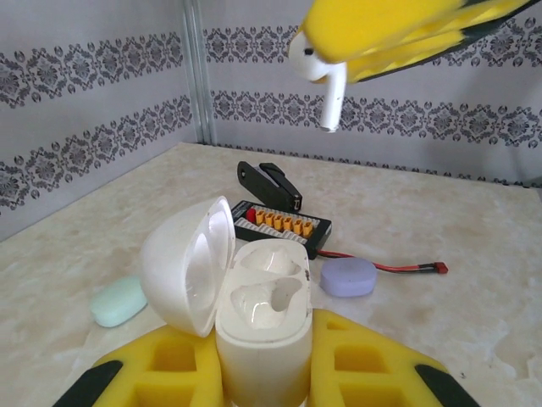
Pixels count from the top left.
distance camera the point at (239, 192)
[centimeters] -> 57.2cm
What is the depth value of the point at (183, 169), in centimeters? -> 66.8cm
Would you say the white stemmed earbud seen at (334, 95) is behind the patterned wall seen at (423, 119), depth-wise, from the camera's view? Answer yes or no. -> no
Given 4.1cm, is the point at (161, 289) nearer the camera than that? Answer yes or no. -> no
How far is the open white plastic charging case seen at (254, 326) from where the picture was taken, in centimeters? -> 6.9cm
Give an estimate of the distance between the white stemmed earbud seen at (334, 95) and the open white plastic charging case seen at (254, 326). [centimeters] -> 7.8cm
